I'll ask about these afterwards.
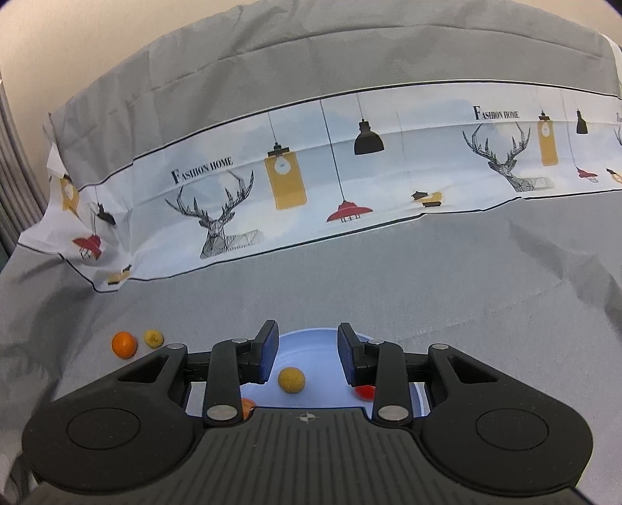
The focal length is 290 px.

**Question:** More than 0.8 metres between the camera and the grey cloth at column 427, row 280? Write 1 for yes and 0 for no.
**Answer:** 0

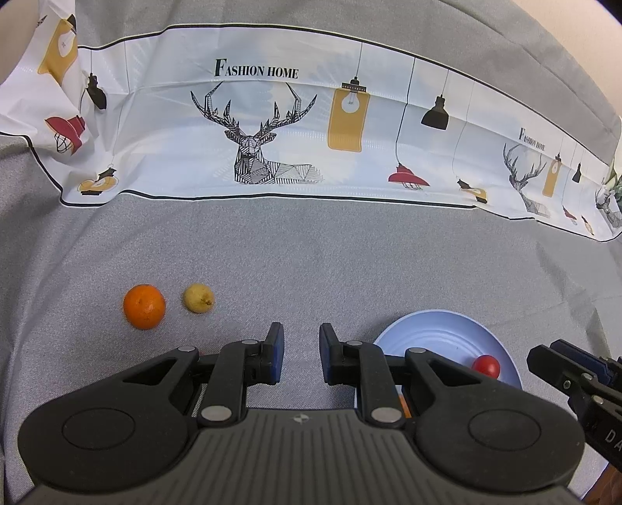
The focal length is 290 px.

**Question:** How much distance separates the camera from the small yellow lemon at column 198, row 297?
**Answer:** The range from the camera to the small yellow lemon at column 198, row 297 is 0.238 metres.

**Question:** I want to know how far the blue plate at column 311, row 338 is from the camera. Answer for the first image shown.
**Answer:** The blue plate at column 311, row 338 has a depth from the camera of 0.301 metres.

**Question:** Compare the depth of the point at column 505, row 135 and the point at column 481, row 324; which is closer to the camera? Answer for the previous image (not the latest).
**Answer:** From the camera's viewpoint, the closer of the point at column 505, row 135 and the point at column 481, row 324 is the point at column 481, row 324.

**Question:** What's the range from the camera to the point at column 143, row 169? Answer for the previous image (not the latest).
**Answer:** The depth of the point at column 143, row 169 is 0.510 metres.

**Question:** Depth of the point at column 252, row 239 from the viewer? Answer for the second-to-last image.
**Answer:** The point at column 252, row 239 has a depth from the camera of 0.508 metres.

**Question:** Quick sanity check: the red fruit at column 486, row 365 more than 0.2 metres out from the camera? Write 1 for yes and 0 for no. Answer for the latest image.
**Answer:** 1

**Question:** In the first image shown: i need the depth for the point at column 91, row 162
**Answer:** From the lens, the point at column 91, row 162 is about 0.502 metres away.

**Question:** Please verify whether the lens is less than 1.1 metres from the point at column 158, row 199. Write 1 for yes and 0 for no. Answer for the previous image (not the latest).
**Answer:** 1

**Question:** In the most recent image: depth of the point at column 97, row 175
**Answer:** The photo places the point at column 97, row 175 at a depth of 0.342 metres.

